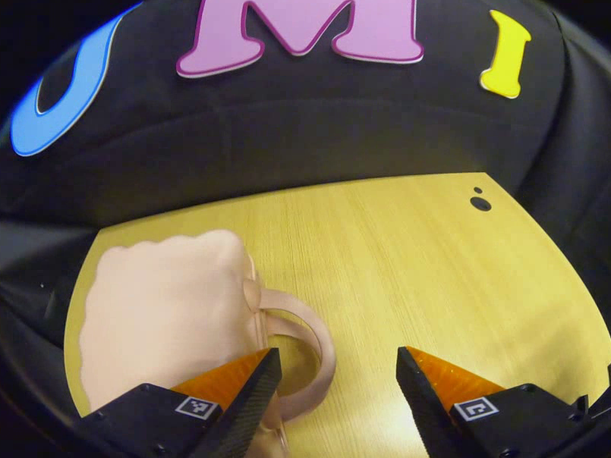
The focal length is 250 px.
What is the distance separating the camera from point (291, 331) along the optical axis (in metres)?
0.253

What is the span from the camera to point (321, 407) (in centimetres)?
22.3

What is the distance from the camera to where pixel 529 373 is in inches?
7.27

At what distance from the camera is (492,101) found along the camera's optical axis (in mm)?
337

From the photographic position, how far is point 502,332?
0.826ft

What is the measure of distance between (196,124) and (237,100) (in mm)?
81

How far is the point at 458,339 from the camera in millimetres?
264

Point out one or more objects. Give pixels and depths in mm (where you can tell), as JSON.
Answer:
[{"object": "yellow wood-grain table", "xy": [432, 270], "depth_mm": 355}, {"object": "loop handle", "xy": [325, 359]}]

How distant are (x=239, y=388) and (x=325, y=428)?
224 mm

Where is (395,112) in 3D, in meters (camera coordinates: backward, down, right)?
(-0.378, -0.244, 0.152)

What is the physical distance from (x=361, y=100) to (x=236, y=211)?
0.335 metres

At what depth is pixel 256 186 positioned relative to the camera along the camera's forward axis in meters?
0.505

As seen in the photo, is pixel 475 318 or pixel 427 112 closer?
pixel 475 318

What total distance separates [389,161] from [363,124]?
130 mm

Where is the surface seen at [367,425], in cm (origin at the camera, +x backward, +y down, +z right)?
(-19.6, 26.9, 6.1)

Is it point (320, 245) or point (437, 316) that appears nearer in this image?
point (437, 316)

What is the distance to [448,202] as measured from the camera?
1.541ft
